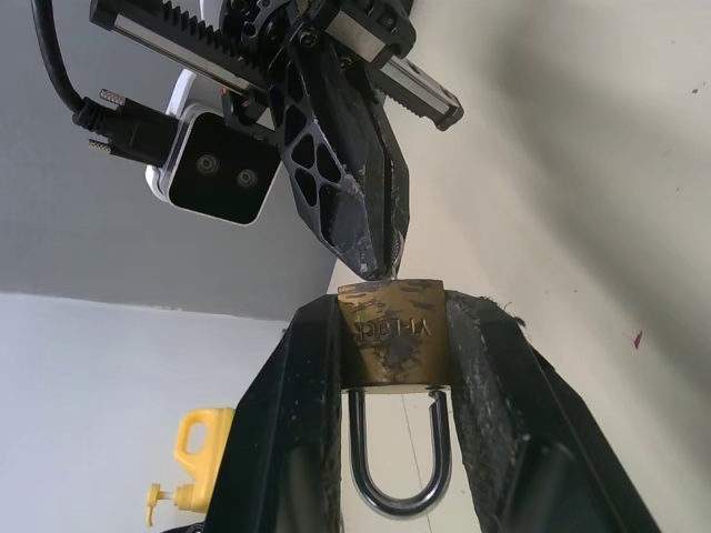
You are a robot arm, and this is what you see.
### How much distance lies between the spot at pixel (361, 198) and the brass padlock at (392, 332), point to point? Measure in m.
0.034

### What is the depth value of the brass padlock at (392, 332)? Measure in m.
0.090

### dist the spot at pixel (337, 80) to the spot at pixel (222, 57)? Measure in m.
0.040

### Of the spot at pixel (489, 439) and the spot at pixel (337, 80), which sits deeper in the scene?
spot at pixel (337, 80)

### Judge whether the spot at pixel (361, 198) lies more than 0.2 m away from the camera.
no

